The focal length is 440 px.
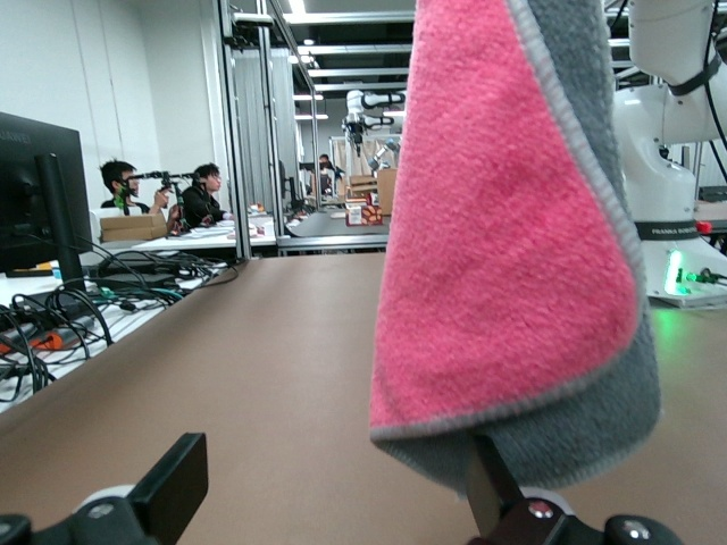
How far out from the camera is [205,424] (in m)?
0.46

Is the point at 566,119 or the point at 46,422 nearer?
the point at 566,119

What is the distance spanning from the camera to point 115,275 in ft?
3.63

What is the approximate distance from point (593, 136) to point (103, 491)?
1.387 ft

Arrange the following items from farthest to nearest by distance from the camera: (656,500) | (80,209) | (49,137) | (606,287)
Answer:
(80,209)
(49,137)
(656,500)
(606,287)

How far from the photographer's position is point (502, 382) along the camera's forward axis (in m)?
0.14

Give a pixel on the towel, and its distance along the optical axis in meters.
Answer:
(511,237), 0.139 meters

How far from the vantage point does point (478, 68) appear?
0.14 metres

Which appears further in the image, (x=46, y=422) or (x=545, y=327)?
(x=46, y=422)

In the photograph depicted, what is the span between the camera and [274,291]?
3.345 feet

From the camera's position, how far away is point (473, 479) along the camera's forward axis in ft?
0.46

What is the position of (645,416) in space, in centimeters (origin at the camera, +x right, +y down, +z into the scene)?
(8.9, 4.4, 13.9)

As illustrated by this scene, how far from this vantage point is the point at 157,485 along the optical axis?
0.12 meters

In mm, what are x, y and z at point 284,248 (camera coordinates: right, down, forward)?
(-369, -131, 1972)

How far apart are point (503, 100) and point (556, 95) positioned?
15 millimetres

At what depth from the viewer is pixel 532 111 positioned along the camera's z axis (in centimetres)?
13.5

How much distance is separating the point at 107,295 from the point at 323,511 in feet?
2.52

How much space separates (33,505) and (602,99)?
1.510 feet
